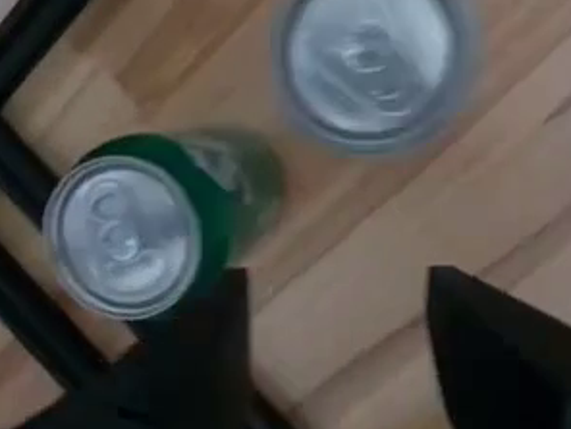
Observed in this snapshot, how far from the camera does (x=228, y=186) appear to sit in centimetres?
21.9

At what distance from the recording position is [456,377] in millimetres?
93

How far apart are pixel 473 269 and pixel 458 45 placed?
15.6 cm

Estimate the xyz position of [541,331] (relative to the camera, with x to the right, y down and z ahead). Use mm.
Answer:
(32, 15, 79)

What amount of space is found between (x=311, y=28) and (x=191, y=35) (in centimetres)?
14.6

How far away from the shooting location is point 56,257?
0.21 m

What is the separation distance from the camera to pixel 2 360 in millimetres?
362

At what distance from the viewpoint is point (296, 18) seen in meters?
0.18

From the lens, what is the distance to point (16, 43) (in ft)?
1.03

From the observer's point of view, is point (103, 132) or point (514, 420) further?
point (103, 132)

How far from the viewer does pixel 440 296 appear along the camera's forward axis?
0.10 m

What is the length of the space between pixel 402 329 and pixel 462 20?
0.18 metres

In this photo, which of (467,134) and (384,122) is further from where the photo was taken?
(467,134)

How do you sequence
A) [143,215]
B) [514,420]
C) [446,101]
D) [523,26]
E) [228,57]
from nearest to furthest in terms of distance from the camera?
[514,420] → [446,101] → [143,215] → [523,26] → [228,57]

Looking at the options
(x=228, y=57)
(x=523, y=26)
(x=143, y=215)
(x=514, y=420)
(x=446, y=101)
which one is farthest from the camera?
(x=228, y=57)

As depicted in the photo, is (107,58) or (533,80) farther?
(107,58)

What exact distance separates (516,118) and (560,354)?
0.781ft

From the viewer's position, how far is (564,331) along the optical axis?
8.0 centimetres

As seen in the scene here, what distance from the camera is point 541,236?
0.973ft

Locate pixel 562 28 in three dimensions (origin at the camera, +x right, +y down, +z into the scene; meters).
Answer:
(0.125, -0.084, 0.280)

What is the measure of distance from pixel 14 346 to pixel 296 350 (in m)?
0.16

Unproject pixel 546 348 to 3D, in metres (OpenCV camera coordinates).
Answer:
(0.031, 0.016, 0.074)
